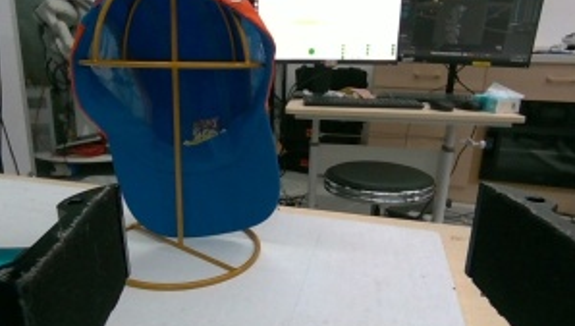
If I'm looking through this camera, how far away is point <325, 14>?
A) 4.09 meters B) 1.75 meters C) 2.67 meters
B) 1.75 meters
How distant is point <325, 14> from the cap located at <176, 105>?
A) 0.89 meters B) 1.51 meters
B) 1.51 meters
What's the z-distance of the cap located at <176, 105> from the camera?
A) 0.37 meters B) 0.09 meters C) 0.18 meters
A) 0.37 meters
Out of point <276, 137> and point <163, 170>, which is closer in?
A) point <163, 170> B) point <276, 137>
A) point <163, 170>
